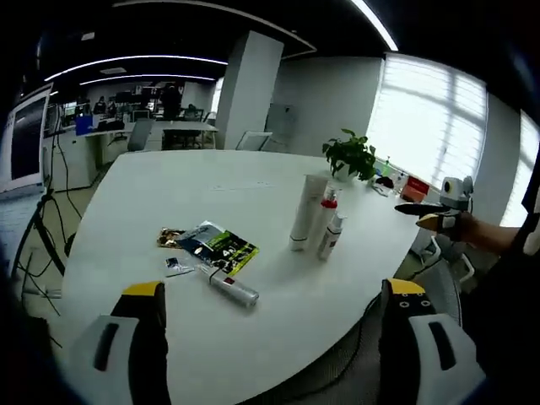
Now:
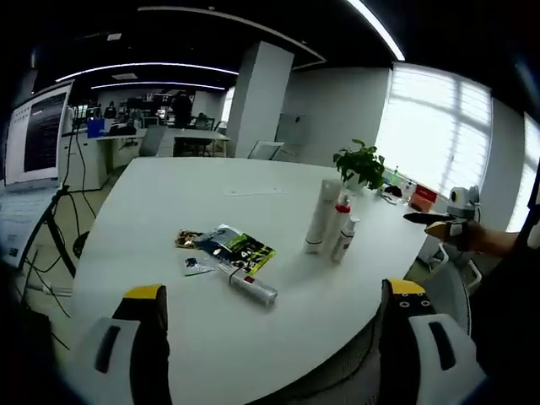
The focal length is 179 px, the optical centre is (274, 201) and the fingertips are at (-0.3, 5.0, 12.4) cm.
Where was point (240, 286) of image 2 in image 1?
[220, 288]
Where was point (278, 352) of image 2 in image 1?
[260, 355]
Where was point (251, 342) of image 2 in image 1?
[233, 345]
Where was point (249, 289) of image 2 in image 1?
[229, 291]
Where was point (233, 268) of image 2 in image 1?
[213, 269]
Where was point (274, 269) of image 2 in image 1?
[257, 268]
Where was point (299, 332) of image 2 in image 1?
[283, 335]
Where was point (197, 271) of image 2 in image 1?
[177, 271]
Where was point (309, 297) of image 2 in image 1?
[293, 297]
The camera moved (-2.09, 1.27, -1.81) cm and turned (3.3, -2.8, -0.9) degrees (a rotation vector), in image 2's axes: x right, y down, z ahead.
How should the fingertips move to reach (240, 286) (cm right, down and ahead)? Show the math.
Same point in image 1: (220, 288)
Lens distortion: too large to triangulate
Estimated depth: about 27.9 cm
Right of the camera: about -5.7 cm
Down from the camera: about 14.6 cm
From the fingertips = (right, down, depth) - fingertips = (-5.7, 14.6, 27.9) - (-0.3, 5.0, 12.4) = (-5.4, 9.6, 15.5) cm
Between the fingers? no
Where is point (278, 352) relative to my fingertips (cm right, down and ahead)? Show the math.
Same point in image 1: (260, 355)
Lens distortion: too large to triangulate
Estimated depth: about 19.2 cm
Right of the camera: about 0.6 cm
Down from the camera: about 22.0 cm
From the fingertips = (right, down, depth) - fingertips = (0.6, 22.0, 19.2) - (-0.3, 5.0, 12.4) = (0.9, 17.0, 6.8) cm
Between the fingers? no
